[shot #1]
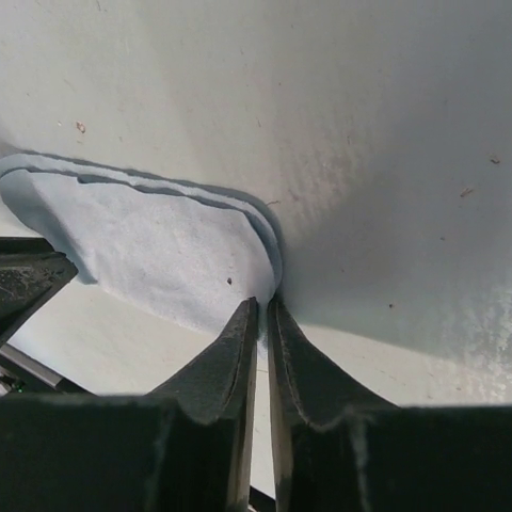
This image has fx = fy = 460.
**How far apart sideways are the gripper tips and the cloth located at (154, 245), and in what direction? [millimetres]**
left: 39

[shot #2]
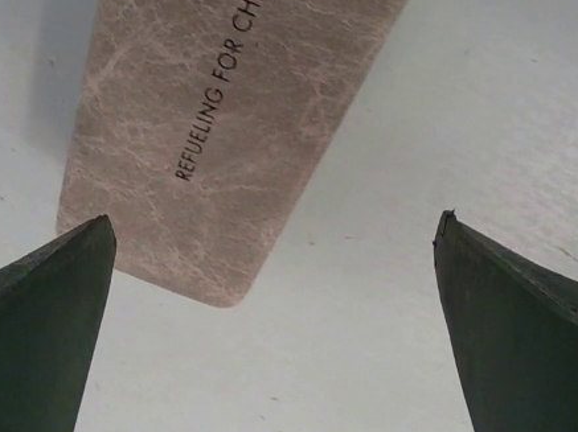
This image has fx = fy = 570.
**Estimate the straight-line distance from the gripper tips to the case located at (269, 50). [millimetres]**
48

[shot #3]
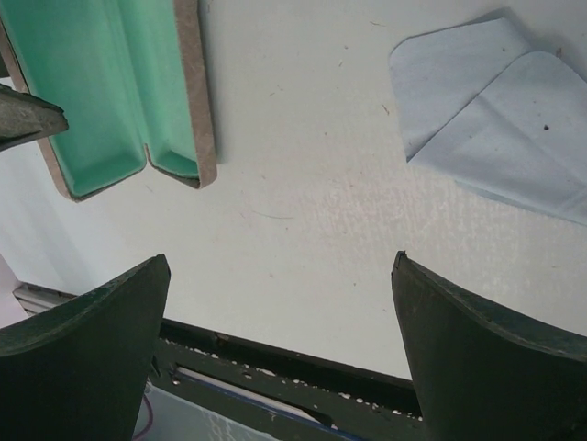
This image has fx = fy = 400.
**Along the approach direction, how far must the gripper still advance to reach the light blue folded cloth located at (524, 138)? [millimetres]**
60

